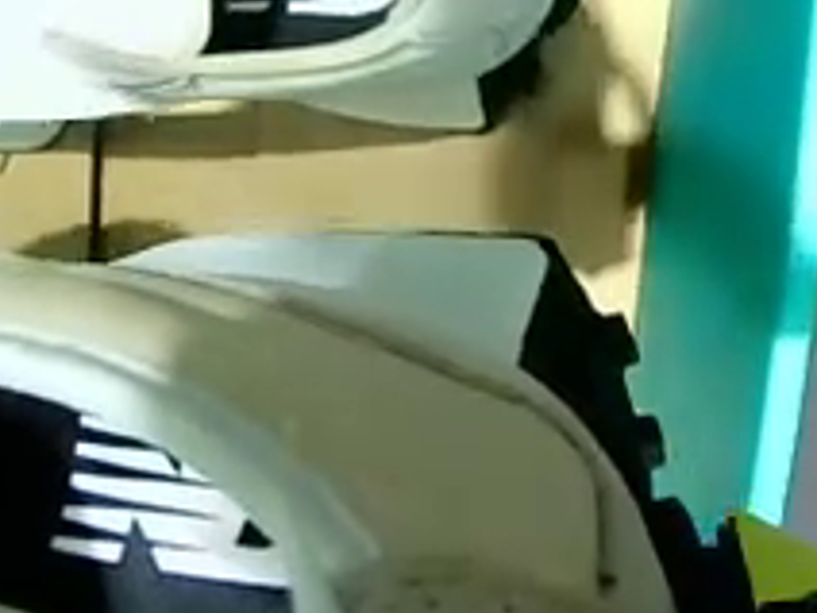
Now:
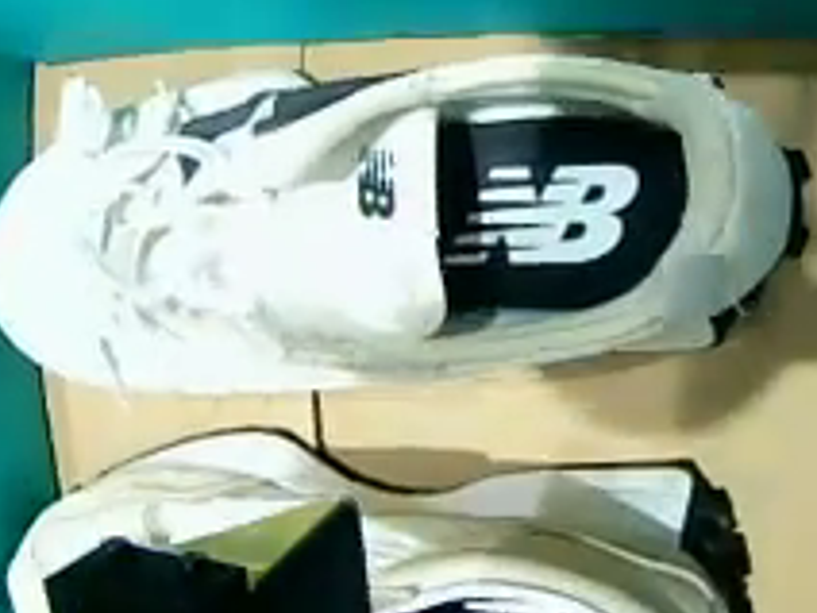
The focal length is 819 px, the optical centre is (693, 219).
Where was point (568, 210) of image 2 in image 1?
out of view
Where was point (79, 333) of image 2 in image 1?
out of view
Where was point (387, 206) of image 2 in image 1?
out of view
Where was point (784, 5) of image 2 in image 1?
out of view
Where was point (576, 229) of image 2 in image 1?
out of view
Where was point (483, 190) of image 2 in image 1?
out of view
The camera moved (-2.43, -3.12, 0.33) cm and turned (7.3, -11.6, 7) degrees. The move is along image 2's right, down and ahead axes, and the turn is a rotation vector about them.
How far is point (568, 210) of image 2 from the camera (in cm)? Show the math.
Same point in image 1: out of view, so can't triangulate
Estimated depth: about 23.8 cm
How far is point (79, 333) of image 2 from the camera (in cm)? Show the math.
Same point in image 1: out of view, so can't triangulate
Estimated depth: about 20.1 cm
